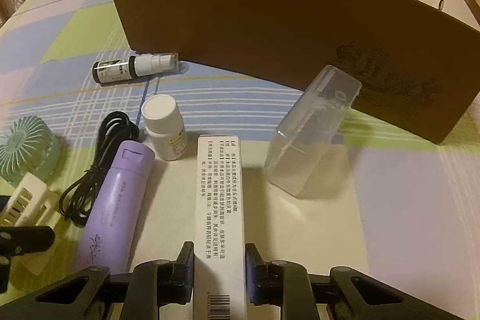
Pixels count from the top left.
Compared with the spot now at the image centre, does the white-capped bottle at pixel 162,118 slip out of the picture later or earlier when the camera turns right? -> earlier
Dragging the white-capped bottle at pixel 162,118 to the left in the image: toward the centre or away from the centre? -> away from the centre
